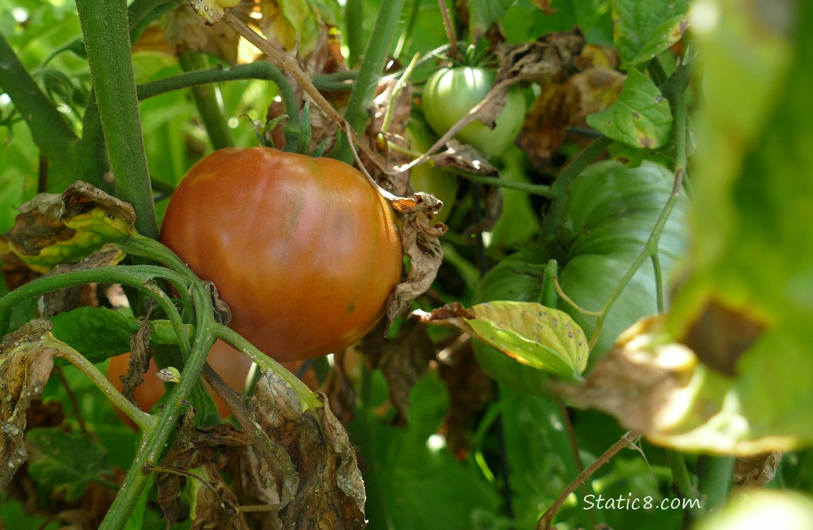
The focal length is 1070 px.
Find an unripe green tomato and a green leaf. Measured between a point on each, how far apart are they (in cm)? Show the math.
Unripe green tomato: pixel (429, 171), depth ~ 47.7 cm
Green leaf: pixel (104, 331), depth ~ 36.1 cm
Offset across the image ~ 12.9 cm
Depth offset = 47.7 - 36.1 = 11.6 cm
Distance = sqrt(offset across the image**2 + depth offset**2) = sqrt(12.9**2 + 11.6**2) = 17.3 cm
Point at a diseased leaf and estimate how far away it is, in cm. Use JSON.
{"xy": [521, 333], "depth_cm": 36.7}
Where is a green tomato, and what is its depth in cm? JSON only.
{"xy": [464, 98], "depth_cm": 46.0}
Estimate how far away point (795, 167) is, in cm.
21.3
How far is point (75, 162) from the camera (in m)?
0.405
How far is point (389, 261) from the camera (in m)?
0.398
